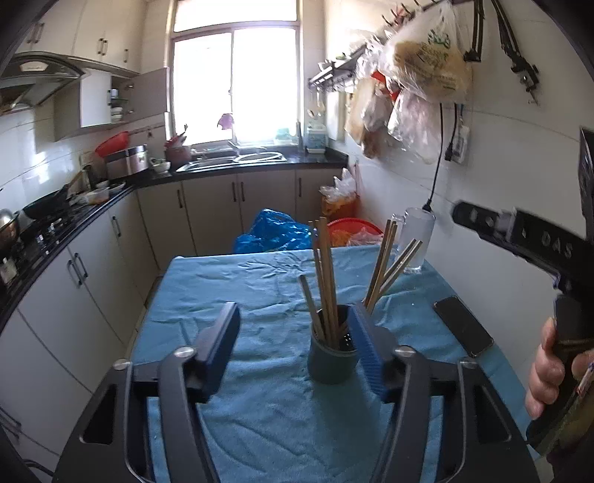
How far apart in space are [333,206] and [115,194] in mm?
1321

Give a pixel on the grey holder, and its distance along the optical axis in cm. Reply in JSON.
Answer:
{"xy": [332, 362], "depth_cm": 26.3}

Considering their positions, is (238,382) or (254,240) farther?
(254,240)

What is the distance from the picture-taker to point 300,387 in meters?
0.294

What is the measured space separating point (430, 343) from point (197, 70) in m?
2.285

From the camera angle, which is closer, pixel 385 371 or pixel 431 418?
pixel 385 371

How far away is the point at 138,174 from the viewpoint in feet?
4.203

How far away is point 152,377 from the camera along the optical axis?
6.1 centimetres

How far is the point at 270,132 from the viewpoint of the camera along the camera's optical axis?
1792 millimetres

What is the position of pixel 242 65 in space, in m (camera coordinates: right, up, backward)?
(-0.450, 1.543, -1.447)

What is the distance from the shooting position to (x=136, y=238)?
1.256m

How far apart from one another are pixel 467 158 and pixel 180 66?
85.67 inches

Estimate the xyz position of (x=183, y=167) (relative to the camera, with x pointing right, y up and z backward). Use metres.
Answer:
(-0.806, 0.580, -1.444)

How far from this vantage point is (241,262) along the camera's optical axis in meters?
0.569

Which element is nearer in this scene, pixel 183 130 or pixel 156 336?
pixel 156 336

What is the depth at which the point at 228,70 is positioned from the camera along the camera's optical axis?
4.753 ft

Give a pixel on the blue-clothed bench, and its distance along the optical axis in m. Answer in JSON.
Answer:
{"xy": [259, 282], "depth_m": 0.508}

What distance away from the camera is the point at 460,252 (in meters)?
0.571

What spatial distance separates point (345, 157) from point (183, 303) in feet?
4.384
